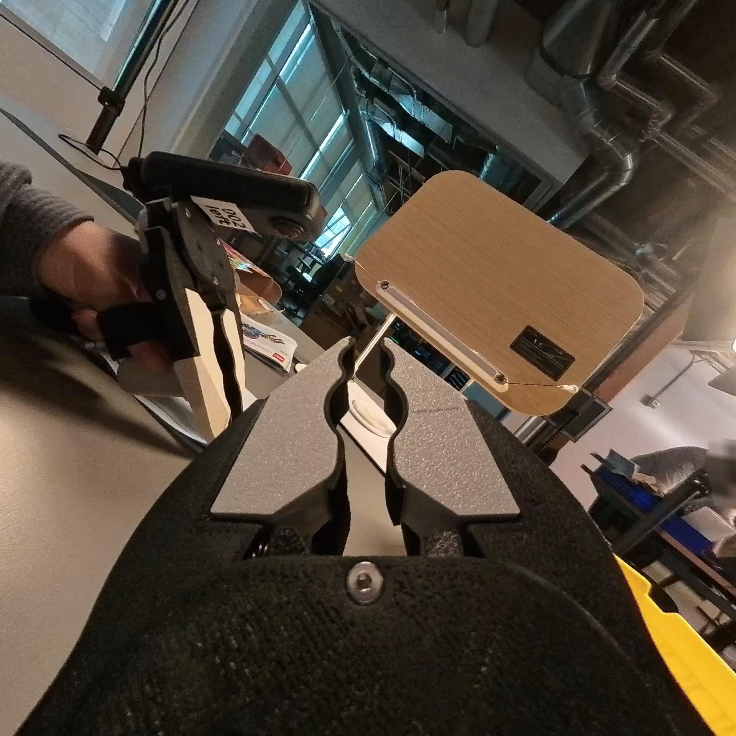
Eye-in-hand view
- Please report the distance between the lens and the spot at pixel [514, 170]. (in feet) No need to be exact. Answer in JSON.
- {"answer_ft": 11}
- depth of the spot at pixel [76, 132]
(in feet) No need to be exact. Answer in JSON.
- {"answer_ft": 8}
- From this vantage point, how far off is the spot at pixel [52, 57], in feet? No need to be exact. Answer in JSON.
- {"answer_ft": 7}
- Does the spot at pixel [585, 88] lie beyond 3.4 feet of the camera? Answer in JSON.
- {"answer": true}
